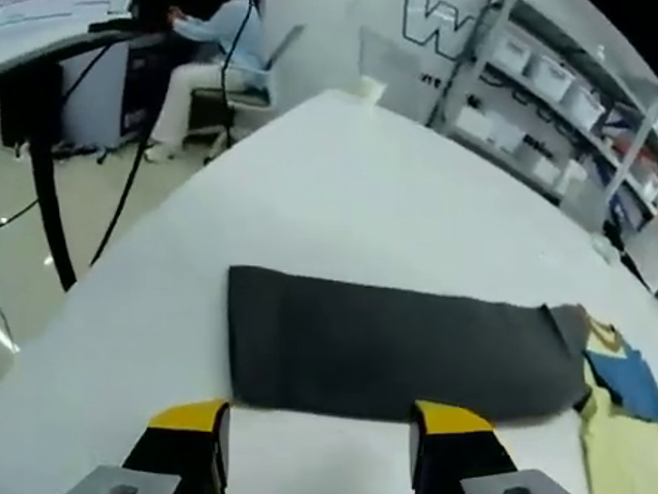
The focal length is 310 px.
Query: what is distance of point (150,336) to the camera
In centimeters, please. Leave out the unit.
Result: 14.4
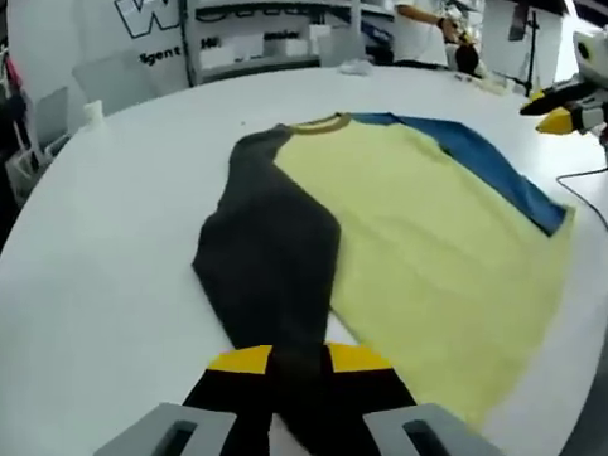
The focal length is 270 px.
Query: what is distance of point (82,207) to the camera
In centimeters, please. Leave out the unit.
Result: 27.6
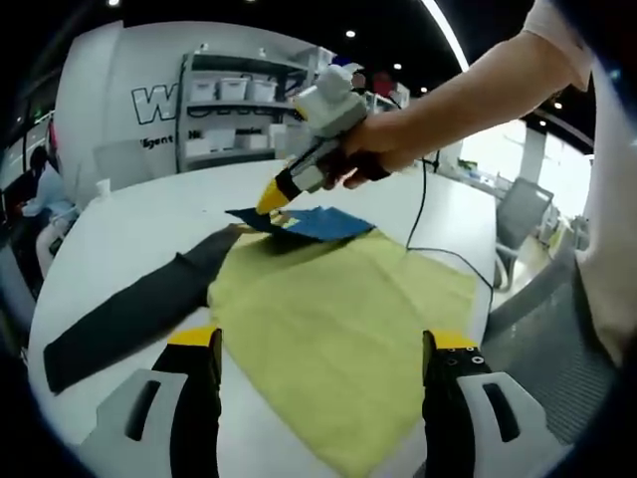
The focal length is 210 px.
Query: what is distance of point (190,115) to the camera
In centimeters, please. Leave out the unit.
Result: 183.2
